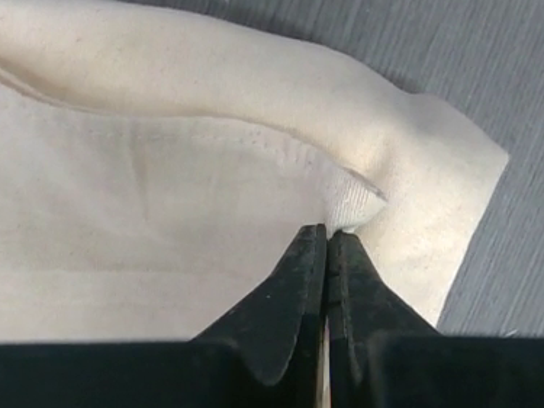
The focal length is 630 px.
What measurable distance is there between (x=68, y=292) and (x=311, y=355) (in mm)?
141

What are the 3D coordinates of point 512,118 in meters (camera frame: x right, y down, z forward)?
(0.094, -0.033, 0.235)

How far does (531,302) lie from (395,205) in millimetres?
123

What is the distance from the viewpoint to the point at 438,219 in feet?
0.552

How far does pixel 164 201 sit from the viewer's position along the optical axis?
0.566 ft

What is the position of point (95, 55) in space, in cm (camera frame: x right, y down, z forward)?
(-4.4, -3.7, 15.9)

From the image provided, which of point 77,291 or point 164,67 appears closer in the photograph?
point 164,67

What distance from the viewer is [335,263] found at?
11.7 centimetres

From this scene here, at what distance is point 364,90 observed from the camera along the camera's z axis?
0.166 m

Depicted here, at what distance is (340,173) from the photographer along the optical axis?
16.0 centimetres

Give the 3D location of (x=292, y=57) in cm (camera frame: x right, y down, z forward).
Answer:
(0.6, -3.9, 16.5)

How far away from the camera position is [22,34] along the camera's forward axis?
157 mm

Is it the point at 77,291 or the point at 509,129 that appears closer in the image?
the point at 77,291

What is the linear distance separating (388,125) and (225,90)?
4.3 centimetres

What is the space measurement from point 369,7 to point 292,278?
15.0cm

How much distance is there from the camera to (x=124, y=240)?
185 mm

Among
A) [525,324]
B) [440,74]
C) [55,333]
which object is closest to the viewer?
[55,333]

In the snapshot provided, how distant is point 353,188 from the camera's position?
0.520 ft

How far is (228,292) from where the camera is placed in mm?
192

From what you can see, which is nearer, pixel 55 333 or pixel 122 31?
pixel 122 31

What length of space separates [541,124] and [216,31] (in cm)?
14.1

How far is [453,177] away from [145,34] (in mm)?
89

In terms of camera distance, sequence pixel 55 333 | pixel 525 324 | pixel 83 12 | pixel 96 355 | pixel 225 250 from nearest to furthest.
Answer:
pixel 96 355 → pixel 83 12 → pixel 225 250 → pixel 55 333 → pixel 525 324
